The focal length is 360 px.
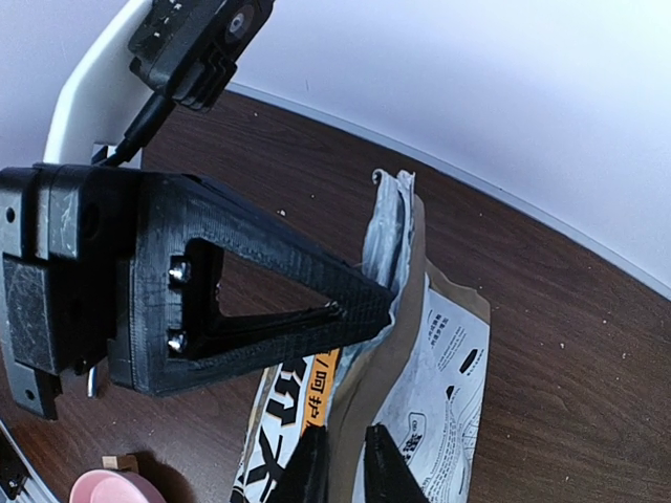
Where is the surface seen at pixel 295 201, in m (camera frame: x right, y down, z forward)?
(-0.063, -0.066, 0.489)

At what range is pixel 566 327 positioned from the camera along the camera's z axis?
1.313 ft

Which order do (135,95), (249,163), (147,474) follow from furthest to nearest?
(249,163) → (147,474) → (135,95)

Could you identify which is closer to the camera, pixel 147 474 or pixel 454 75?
pixel 147 474

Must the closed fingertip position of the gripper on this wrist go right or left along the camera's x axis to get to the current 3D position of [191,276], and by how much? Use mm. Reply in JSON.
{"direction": "left", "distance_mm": 44}

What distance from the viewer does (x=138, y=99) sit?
0.096m

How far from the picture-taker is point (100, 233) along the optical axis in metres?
0.070

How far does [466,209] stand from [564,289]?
0.184m

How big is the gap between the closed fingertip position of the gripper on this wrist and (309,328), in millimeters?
35

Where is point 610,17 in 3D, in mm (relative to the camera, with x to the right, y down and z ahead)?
(272, -234, 232)

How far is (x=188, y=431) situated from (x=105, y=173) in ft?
1.258

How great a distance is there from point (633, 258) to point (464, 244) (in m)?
0.306

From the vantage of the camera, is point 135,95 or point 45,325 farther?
point 135,95

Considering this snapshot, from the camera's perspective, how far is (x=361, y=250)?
45.4cm

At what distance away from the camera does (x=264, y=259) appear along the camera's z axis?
0.095m

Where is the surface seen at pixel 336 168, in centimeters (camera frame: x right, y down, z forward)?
(-0.7, -12.0, 51.6)

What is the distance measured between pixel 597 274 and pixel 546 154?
195 millimetres

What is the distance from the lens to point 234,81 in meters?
0.630

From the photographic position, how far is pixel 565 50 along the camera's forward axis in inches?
11.53

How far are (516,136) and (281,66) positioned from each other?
39.0cm

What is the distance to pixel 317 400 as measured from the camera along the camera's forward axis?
15.2 centimetres

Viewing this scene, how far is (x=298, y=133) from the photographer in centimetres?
55.0

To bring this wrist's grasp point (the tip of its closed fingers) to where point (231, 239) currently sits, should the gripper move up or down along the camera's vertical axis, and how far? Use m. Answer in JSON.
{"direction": "up", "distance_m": 0.057}

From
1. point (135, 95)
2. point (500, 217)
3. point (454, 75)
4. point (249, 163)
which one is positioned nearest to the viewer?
point (135, 95)

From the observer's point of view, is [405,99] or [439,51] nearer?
[439,51]

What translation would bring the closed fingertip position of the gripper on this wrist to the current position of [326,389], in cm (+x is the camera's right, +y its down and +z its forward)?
(-0.8, 0.7, 5.7)

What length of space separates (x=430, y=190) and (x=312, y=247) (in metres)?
0.426
